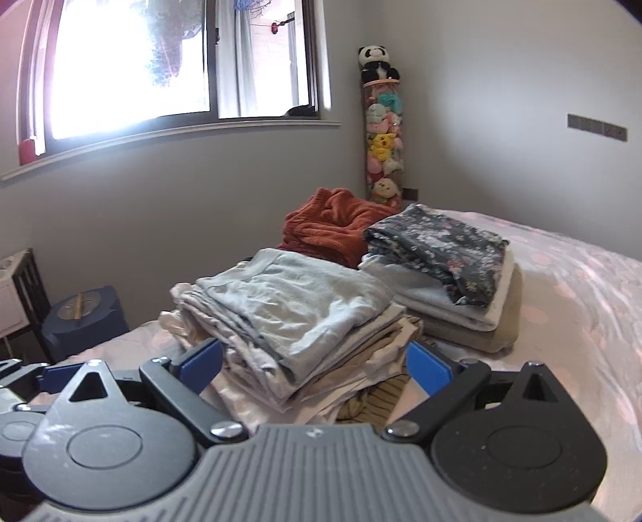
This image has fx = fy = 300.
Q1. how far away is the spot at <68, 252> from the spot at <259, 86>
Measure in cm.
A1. 241.0 cm.

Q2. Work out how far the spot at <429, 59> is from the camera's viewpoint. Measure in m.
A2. 1.636 m.

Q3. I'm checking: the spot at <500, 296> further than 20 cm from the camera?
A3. Yes.

